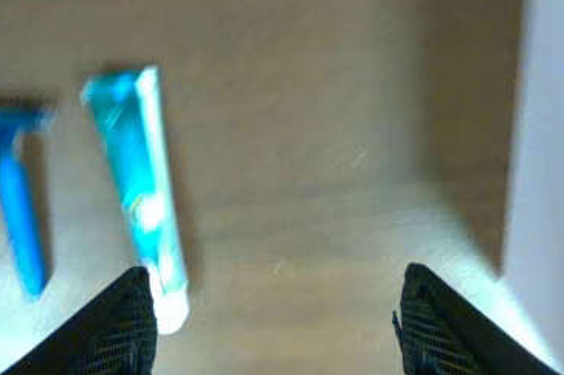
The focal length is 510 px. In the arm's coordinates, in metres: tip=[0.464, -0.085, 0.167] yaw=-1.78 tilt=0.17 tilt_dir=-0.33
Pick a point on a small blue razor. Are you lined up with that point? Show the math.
Small blue razor: at (10, 120)
Where the gripper would land: (273, 84)
Offset right in the picture: about -0.137 m
Offset up in the picture: about -0.019 m
Picture right, in the arm's axes = (cos(yaw), sin(yaw)) = (cos(-1.78), sin(-1.78)) = (-0.208, -0.978)
Picture up, in the arm's axes = (-sin(yaw), cos(yaw)) = (0.978, -0.208)
Move = offset right * picture right + offset up * picture up = -0.137 * (-0.208, -0.978) + (-0.019) * (0.978, -0.208) = (0.010, 0.138) m
Target = tip + move = (0.464, -0.085) + (0.010, 0.138) = (0.474, 0.053) m
Length of the move = sqrt(0.010^2 + 0.138^2) = 0.138 m
Lined up (within 0.02 m)? 0.138 >= 0.02, so no
